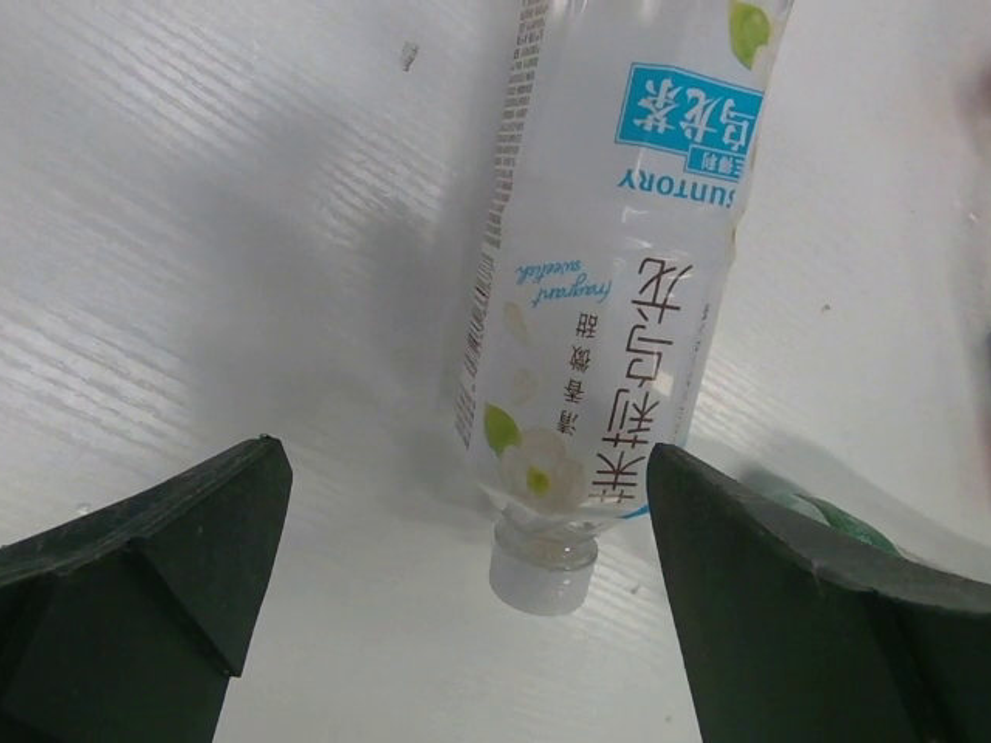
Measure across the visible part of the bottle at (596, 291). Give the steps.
Real span ≈ 5.8 cm
Opposite edges: (479, 264), (713, 318)
Span in the image = √((713 − 479)² + (318 − 264)²) = 240 px
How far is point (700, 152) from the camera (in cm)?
14.3
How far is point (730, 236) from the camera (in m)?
0.158
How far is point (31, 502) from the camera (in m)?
0.183
